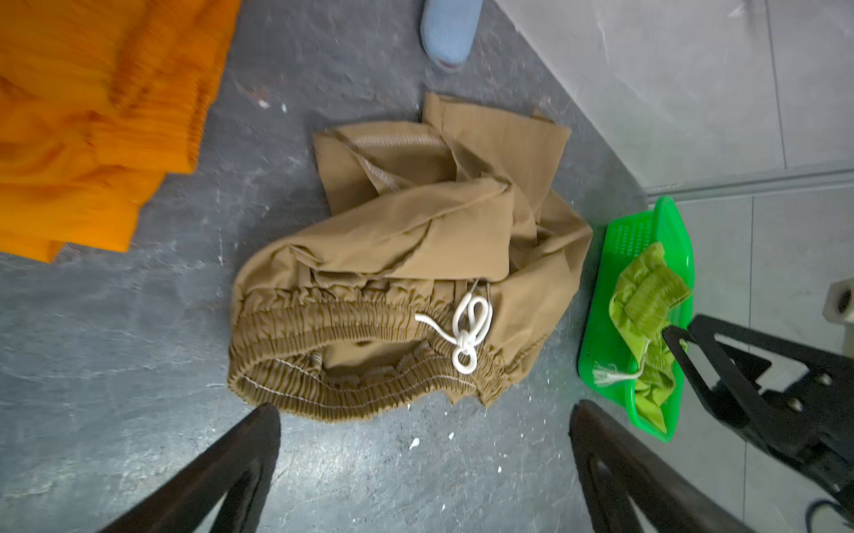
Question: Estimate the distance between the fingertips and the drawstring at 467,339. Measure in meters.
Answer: roughly 0.186 m

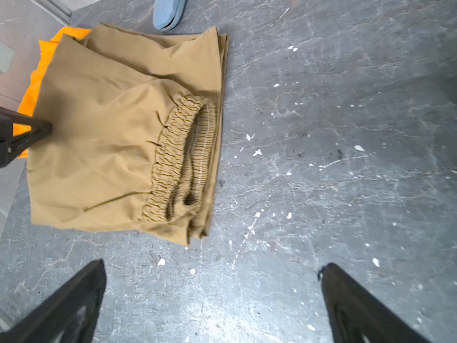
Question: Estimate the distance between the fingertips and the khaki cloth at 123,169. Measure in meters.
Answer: roughly 0.252 m

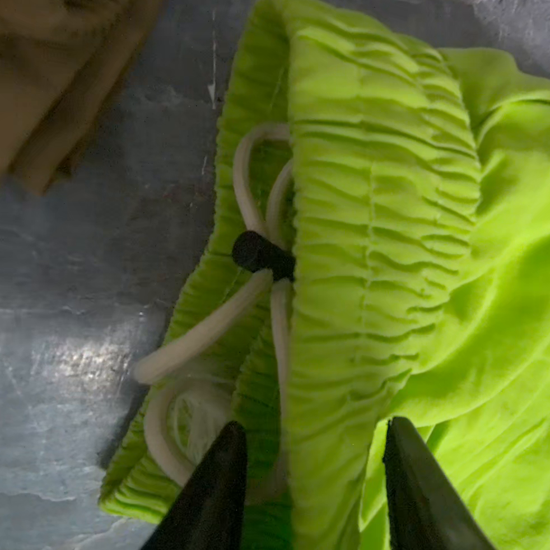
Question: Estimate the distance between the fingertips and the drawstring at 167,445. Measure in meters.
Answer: roughly 0.038 m

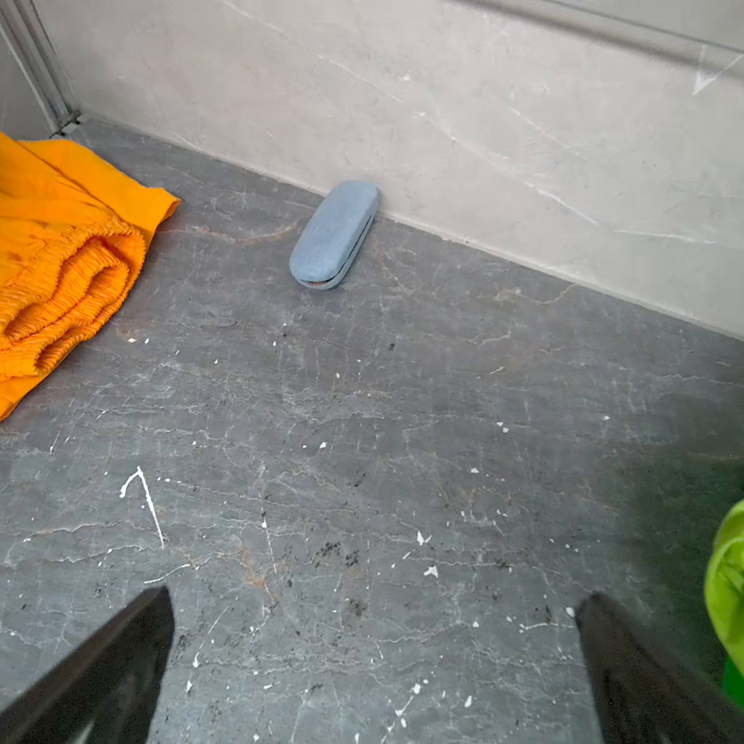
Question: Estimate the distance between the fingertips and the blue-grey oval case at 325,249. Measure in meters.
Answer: roughly 0.396 m

